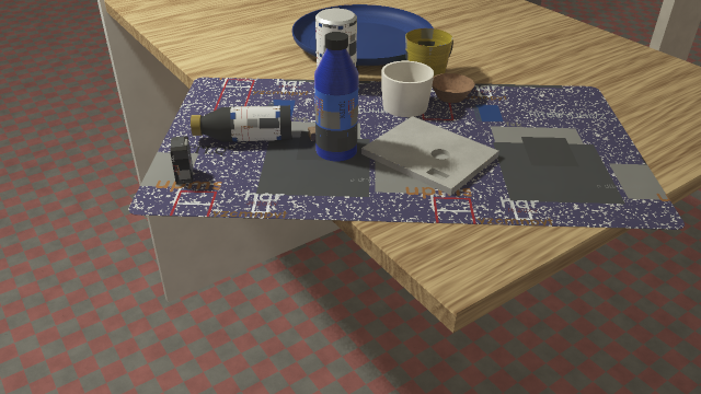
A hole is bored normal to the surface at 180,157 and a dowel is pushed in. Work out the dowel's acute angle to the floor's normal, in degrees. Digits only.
89
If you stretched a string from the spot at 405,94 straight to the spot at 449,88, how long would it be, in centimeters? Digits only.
13
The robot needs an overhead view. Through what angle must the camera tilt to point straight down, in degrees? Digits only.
54
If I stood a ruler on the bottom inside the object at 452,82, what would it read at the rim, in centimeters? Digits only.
2
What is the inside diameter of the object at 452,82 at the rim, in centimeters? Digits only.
7
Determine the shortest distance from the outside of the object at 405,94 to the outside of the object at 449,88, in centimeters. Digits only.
1
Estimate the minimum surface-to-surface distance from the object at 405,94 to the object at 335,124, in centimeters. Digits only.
10
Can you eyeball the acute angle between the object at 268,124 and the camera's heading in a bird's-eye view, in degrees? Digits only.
85
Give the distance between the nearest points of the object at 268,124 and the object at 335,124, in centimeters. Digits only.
4
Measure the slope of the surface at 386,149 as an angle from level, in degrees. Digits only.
0
